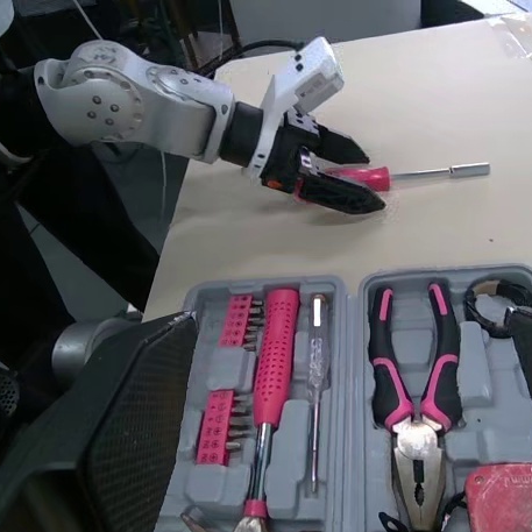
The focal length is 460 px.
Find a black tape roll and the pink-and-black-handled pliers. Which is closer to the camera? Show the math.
Black tape roll: at (496, 288), depth ≈ 30.5 cm
Pink-and-black-handled pliers: at (416, 430), depth ≈ 24.6 cm
Compare the depths: 24.6 < 30.5
Answer: pink-and-black-handled pliers
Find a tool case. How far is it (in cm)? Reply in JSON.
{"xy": [496, 431], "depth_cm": 24.2}
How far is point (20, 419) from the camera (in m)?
0.332
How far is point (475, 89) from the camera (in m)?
0.512
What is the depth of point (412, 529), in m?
0.218
